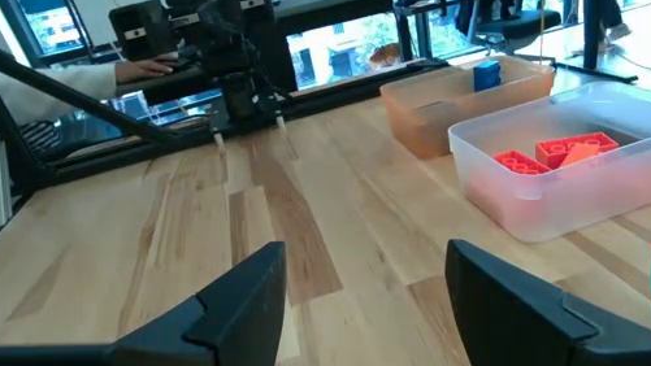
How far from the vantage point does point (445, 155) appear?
1.624 feet

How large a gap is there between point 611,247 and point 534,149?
15.0 centimetres

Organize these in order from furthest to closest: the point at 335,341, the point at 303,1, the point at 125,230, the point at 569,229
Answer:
1. the point at 303,1
2. the point at 125,230
3. the point at 569,229
4. the point at 335,341

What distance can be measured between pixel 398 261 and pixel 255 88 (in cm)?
47.9

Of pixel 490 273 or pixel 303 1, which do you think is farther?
pixel 303 1

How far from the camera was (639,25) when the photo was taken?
3.57m

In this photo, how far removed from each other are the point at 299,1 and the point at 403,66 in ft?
1.42

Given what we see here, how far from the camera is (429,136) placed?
0.48 m

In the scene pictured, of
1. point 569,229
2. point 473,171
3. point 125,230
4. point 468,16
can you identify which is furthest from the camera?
point 468,16

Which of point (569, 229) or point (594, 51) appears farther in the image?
point (594, 51)

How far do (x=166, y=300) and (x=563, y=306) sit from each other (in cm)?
35.2

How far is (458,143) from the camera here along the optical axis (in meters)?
0.38

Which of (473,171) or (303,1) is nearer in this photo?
(473,171)

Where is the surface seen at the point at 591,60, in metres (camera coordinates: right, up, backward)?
(1.962, 0.904, -3.049)

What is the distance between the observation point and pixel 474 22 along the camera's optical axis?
3.25m

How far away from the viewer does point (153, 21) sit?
49.4 centimetres

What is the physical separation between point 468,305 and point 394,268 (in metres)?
0.25

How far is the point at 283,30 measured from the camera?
1.04m

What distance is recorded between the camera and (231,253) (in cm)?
40.7

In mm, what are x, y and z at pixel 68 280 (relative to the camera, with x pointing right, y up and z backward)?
(-258, -99, -423)

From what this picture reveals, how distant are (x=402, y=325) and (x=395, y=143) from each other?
12.21 inches

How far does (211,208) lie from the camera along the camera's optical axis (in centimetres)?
50.0

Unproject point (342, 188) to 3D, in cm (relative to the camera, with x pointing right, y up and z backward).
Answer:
(1.9, -0.7, -47.5)
